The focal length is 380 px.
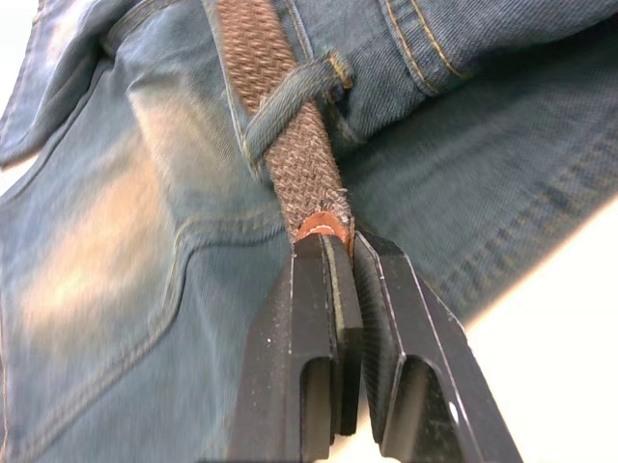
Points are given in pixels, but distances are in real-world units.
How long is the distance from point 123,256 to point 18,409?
8.3 centimetres

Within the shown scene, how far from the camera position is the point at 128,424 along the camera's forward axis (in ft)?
0.451

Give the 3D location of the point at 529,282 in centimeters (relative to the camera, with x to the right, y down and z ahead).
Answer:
(5.5, 1.3, 9.5)

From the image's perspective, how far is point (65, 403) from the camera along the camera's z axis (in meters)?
0.157

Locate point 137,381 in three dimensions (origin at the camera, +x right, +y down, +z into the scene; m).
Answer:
(-0.064, 0.056, 0.140)

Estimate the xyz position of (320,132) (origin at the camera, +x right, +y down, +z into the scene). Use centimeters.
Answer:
(0.3, -2.6, 10.0)

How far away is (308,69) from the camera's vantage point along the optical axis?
106mm

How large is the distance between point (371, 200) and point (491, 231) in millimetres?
35

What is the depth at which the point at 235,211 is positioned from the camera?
0.427 ft

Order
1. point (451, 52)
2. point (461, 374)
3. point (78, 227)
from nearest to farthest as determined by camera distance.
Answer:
point (461, 374) < point (451, 52) < point (78, 227)

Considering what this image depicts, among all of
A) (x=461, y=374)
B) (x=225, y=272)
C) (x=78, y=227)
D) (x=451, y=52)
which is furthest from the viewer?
(x=78, y=227)

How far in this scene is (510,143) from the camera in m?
0.100

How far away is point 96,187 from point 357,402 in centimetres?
17.7

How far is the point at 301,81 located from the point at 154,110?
88 millimetres

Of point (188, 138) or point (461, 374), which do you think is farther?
point (188, 138)

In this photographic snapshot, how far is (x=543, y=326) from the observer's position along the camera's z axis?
0.093m

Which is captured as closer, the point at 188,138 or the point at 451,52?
the point at 451,52

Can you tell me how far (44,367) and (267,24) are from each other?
0.567 feet

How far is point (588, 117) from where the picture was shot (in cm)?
9.3

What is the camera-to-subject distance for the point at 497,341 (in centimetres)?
9.5

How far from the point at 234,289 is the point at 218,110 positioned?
0.073 m

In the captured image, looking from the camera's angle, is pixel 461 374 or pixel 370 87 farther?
pixel 370 87

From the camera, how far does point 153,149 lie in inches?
6.23
